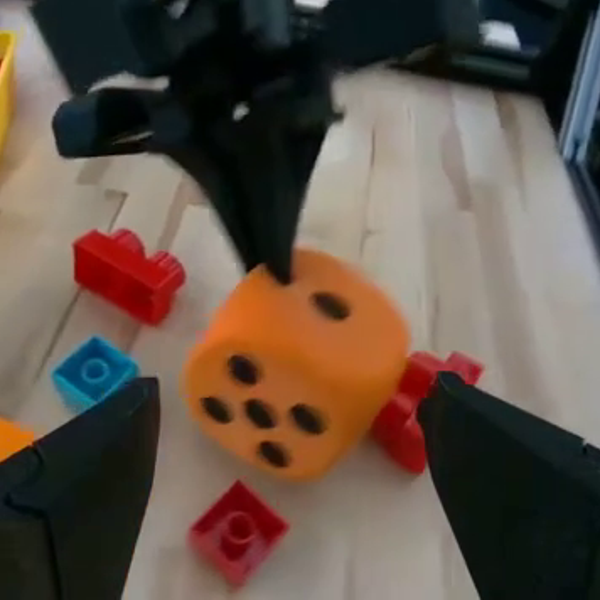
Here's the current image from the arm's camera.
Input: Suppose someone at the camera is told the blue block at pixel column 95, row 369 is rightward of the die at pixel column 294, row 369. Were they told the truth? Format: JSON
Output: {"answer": "no"}
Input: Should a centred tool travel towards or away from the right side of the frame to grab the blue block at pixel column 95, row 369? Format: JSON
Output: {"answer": "away from"}
